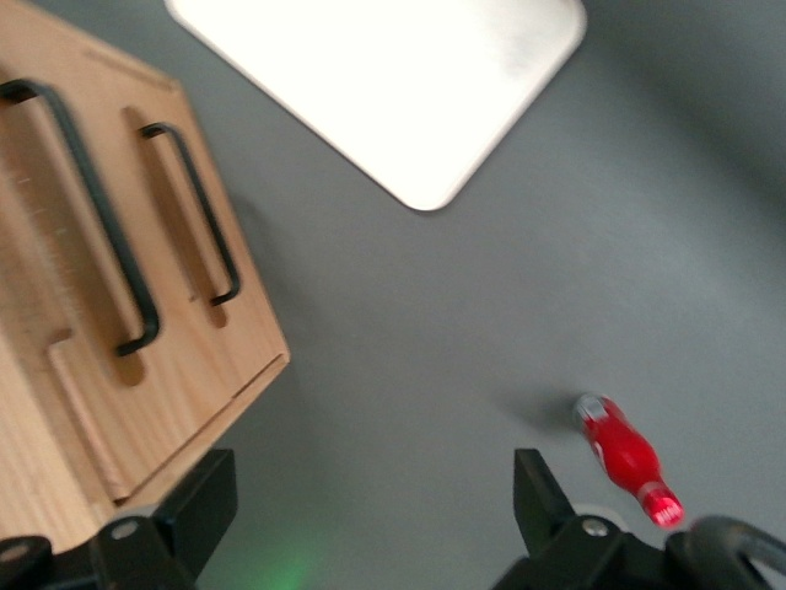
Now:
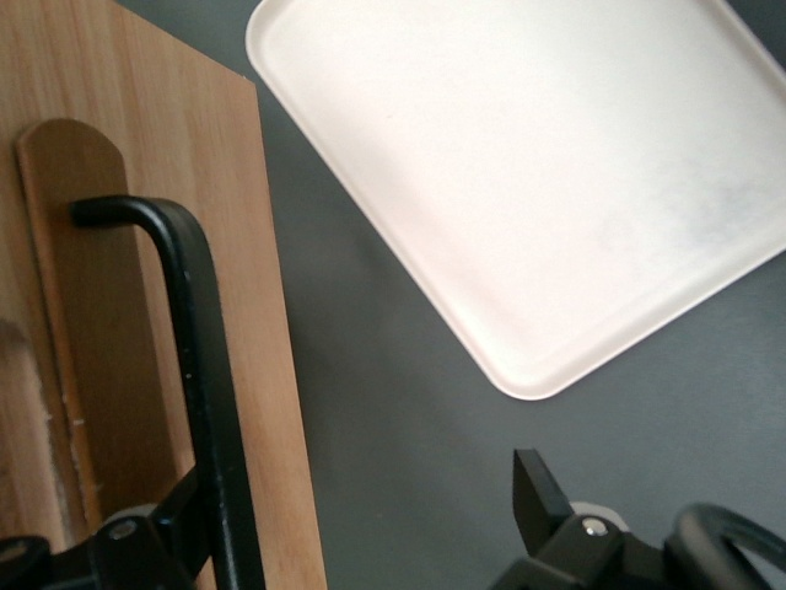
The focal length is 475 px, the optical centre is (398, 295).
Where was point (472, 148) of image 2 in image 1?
[354, 47]
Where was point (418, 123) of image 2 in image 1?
[313, 38]
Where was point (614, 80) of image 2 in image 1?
out of view
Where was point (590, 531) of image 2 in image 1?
on the gripper
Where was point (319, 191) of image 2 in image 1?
[252, 103]
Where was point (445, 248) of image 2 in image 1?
[352, 123]
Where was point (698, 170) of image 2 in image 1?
[499, 31]
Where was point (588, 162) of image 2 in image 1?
[432, 41]
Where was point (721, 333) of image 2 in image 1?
[539, 135]
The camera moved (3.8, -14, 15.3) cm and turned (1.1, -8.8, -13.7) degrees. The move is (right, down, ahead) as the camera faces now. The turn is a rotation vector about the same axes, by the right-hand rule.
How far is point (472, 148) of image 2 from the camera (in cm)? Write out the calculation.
Match in image 1: (354, 47)
Lens distortion: small
Without the rotation = (354, 47) rotated by (-1.1, 8.8, 13.7) degrees = (485, 62)
Disparity in y = 62 - 148 = -86 px
Pixels from centre = 62 - 295 = -233 px
Depth = (focal length · move down - pixels from centre · move ahead) / disparity = (475 · (-14) - (-233) · 15.3) / (-86) = (-6650 - (-3564.9)) / (-86) = -3085.1 / (-86) = 35.9 cm
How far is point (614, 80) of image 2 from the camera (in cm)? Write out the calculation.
Match in image 1: out of view, so can't triangulate
Depth by eye ≈ 32.4 cm
